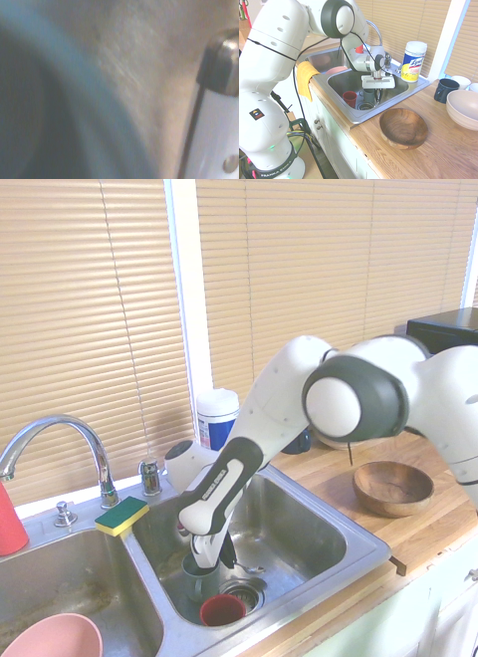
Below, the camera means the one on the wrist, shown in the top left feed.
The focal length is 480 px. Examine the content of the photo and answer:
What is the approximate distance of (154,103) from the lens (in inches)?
5.64

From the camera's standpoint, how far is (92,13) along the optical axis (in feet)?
0.441

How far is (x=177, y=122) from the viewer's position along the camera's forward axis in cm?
14.6

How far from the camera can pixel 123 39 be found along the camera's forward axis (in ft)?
0.451

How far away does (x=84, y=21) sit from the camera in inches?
5.30

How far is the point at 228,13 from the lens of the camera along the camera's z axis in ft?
0.455

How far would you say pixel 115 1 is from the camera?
134 millimetres

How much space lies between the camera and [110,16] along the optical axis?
0.135 metres
